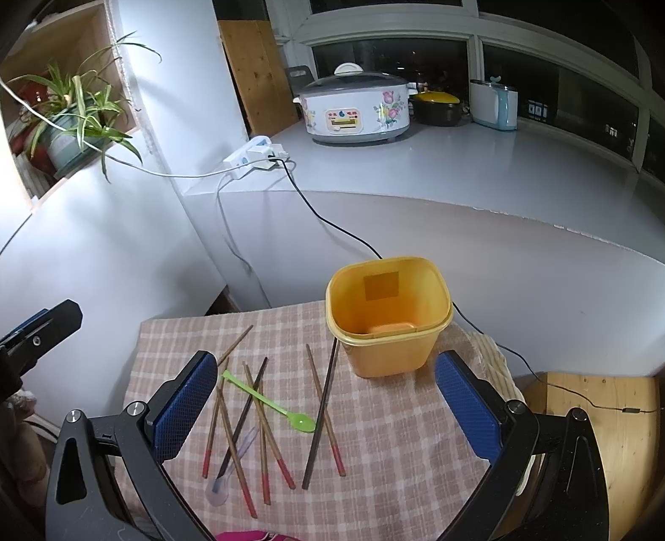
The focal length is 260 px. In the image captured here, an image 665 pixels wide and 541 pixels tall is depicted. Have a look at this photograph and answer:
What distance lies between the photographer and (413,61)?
0.717m

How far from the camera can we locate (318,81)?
47.6 cm

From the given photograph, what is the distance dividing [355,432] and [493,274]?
0.319 metres

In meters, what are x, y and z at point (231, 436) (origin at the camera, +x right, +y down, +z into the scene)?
(-0.147, 0.239, 0.301)

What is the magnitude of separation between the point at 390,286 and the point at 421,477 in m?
0.263

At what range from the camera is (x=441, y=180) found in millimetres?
370

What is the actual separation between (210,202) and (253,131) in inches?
12.39

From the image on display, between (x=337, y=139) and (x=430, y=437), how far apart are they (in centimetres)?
56.3

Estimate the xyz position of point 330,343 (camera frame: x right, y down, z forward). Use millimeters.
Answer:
(-3, 116, 402)

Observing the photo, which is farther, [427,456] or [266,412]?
[266,412]

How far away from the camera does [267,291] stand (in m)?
0.664

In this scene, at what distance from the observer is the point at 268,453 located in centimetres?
28.4

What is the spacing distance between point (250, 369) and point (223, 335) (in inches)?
3.80

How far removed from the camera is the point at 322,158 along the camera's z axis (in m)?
0.497

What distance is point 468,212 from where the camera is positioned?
0.319 m

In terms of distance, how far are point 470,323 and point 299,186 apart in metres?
0.407

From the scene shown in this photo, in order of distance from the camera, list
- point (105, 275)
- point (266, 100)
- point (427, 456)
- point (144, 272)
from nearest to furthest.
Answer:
point (427, 456) < point (105, 275) < point (144, 272) < point (266, 100)

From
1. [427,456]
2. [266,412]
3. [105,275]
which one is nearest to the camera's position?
[427,456]

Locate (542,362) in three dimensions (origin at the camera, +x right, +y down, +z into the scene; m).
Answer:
(0.531, 0.227, 0.465)

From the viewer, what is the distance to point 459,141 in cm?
50.5

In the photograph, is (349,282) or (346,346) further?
(349,282)

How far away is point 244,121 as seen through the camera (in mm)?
643

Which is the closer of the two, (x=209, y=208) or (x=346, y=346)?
(x=346, y=346)
